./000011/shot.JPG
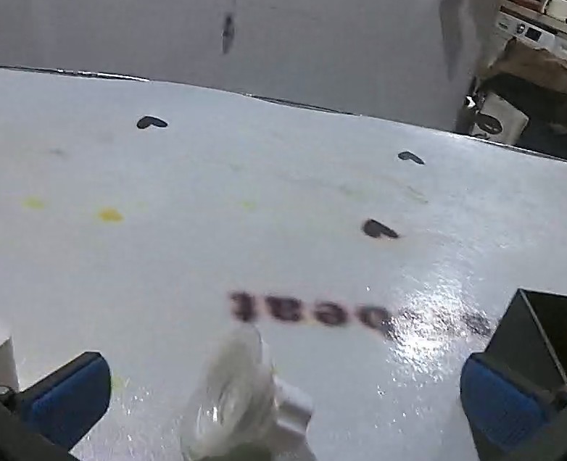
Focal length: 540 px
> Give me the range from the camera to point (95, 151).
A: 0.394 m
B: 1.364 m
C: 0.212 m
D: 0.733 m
A
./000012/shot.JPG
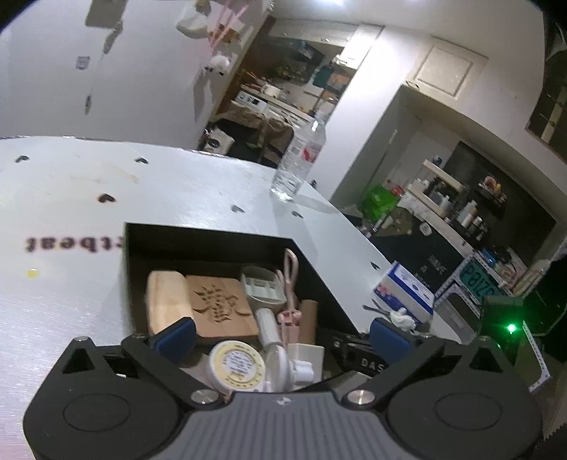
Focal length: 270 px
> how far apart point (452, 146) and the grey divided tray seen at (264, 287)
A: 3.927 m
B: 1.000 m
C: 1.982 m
C
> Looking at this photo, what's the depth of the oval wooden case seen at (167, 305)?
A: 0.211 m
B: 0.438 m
A
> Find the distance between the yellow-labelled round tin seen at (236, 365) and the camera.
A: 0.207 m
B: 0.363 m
A
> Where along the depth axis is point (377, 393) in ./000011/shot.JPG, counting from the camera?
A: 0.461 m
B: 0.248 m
B
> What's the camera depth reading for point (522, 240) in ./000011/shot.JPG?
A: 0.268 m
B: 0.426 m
B
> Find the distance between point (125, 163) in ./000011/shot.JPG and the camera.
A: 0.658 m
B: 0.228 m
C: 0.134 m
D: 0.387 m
D
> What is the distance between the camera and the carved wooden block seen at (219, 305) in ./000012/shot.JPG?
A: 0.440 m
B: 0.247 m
B
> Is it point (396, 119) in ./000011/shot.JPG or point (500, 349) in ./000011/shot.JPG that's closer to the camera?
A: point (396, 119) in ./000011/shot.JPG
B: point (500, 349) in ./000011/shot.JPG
B
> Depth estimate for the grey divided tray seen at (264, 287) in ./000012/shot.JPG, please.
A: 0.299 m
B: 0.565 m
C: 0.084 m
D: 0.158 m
A
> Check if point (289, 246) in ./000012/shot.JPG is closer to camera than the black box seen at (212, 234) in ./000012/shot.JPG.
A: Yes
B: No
B
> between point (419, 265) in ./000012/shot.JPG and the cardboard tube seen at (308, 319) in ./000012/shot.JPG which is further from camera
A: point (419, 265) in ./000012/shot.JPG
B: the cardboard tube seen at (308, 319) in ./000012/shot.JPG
A
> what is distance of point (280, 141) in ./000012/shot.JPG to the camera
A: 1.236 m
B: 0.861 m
A
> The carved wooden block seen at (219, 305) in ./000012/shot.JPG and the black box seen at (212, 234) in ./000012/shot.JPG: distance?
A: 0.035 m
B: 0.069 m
B
